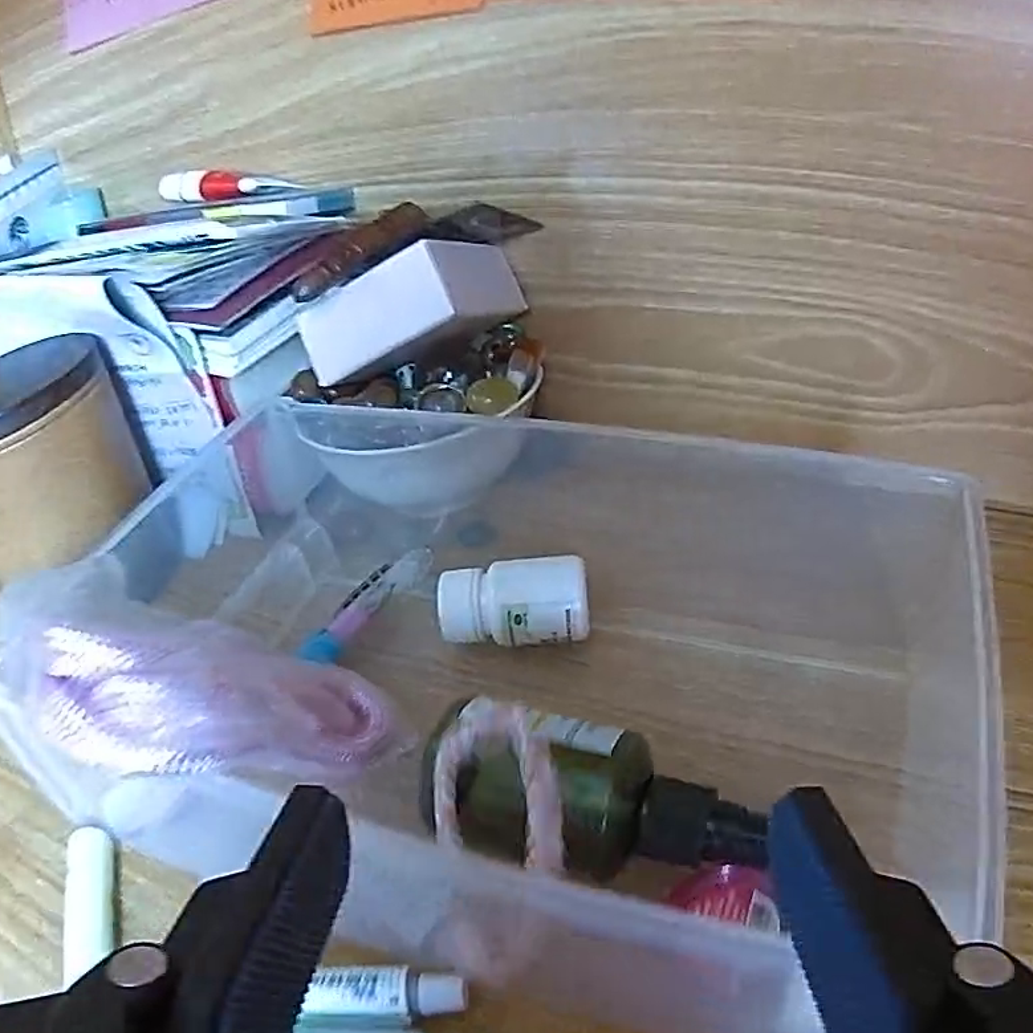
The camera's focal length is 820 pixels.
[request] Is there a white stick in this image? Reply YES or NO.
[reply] YES
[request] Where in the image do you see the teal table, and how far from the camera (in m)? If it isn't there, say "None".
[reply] None
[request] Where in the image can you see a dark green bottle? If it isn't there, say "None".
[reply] (556, 789)
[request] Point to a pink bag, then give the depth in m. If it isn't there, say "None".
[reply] (198, 696), 0.155 m
